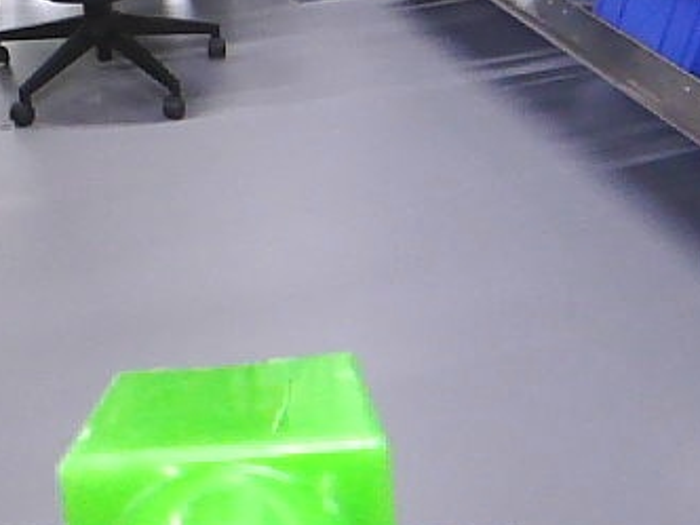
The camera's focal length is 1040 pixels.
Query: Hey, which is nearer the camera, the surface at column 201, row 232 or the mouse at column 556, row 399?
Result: I don't see a mouse.
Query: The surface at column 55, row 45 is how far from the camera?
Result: That's 2.87 metres.
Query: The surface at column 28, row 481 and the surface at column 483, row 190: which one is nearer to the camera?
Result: Closer: the surface at column 28, row 481
